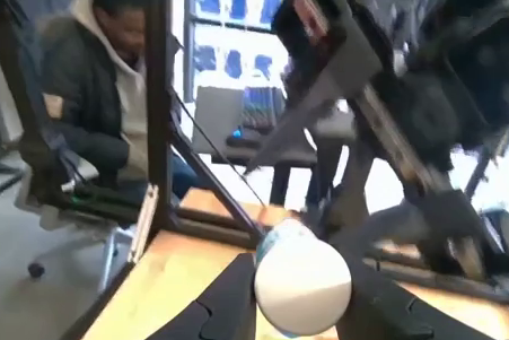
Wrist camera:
The physical width of the white cap at 303,281 comes out to 2.3 centimeters.
